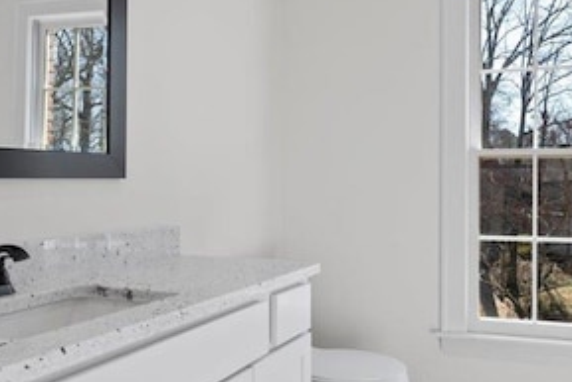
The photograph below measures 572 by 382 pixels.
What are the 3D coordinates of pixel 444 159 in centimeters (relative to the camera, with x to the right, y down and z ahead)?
(70, -14, 262)

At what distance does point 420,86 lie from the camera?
2.66 metres

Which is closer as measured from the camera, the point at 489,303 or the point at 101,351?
the point at 101,351

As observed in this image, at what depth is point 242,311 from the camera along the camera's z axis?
162cm

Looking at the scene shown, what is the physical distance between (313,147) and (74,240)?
1337mm

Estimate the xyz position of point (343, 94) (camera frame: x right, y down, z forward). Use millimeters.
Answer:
(275, -450, 2827)

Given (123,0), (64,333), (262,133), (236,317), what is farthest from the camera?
(262,133)

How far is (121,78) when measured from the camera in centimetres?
197

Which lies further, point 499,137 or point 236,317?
point 499,137

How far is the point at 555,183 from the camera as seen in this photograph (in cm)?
250

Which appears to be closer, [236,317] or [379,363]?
[236,317]

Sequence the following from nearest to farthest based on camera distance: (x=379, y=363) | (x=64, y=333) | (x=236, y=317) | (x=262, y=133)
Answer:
(x=64, y=333) → (x=236, y=317) → (x=379, y=363) → (x=262, y=133)

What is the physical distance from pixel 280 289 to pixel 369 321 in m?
1.10

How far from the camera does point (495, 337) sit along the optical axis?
8.36 feet

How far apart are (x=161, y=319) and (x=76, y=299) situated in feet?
1.49

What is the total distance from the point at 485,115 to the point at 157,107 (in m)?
1.41

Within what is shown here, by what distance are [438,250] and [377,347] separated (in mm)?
535

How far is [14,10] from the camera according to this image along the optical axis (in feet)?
5.47

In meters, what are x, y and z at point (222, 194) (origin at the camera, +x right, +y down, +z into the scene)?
(-0.24, 0.02, 2.52)

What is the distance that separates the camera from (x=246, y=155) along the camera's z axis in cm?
269

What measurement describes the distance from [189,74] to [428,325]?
147 centimetres

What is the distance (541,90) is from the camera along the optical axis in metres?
2.53

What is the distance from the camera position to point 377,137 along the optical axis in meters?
2.76
